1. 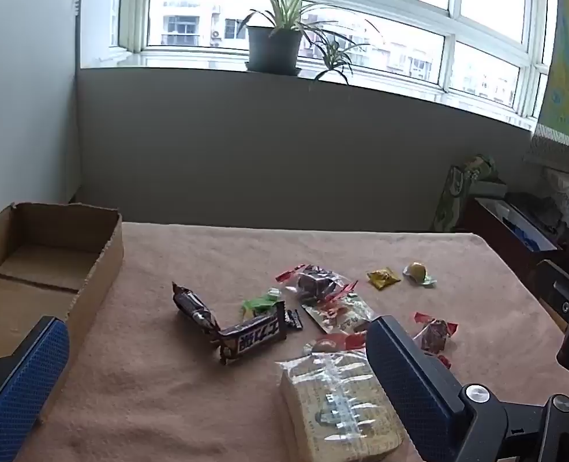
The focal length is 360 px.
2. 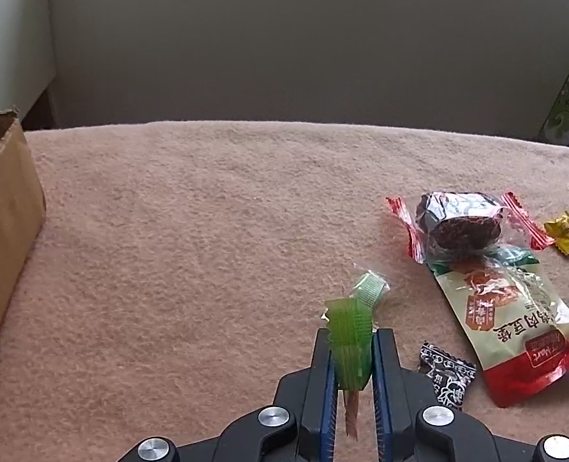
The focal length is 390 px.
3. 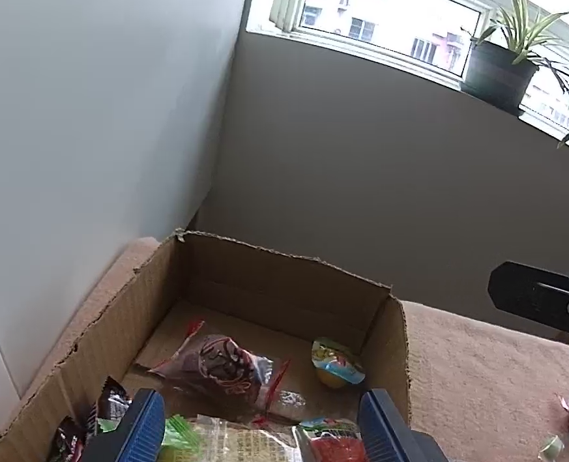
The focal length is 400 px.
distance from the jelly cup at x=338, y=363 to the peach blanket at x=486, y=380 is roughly 6 in
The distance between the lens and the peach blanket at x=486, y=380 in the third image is 12 in.
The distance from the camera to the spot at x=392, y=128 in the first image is 38 in.
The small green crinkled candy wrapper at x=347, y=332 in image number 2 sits 4 in from the camera.
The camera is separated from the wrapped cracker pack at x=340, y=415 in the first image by 9 in.
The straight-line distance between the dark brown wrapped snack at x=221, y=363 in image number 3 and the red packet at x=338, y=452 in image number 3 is 3 in.
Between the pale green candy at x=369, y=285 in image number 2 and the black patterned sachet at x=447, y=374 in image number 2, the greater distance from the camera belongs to the pale green candy.
